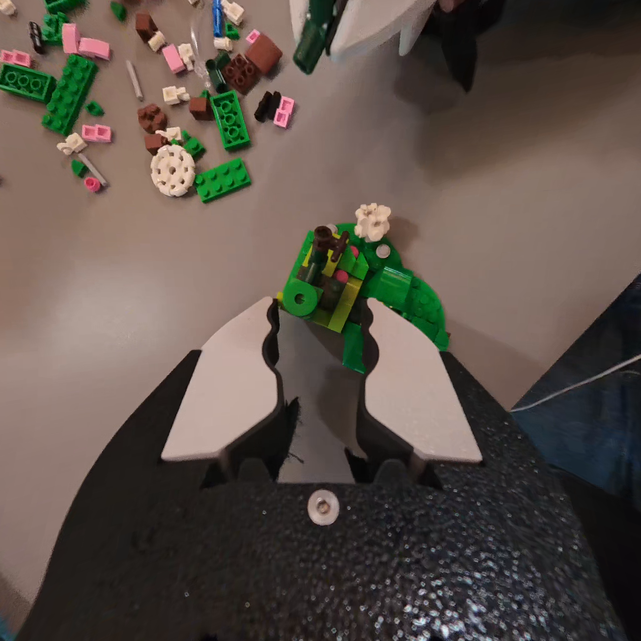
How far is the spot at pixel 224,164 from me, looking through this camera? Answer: The distance from the camera to the spot at pixel 224,164 is 16.2 centimeters.
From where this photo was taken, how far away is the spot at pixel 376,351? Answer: Along the camera's viewing axis, the spot at pixel 376,351 is 9.4 centimeters out.
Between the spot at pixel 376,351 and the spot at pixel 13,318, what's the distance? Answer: The segment joining the spot at pixel 376,351 and the spot at pixel 13,318 has a length of 22.1 centimeters.
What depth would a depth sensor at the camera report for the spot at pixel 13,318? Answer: The camera depth at the spot at pixel 13,318 is 16.6 centimeters.
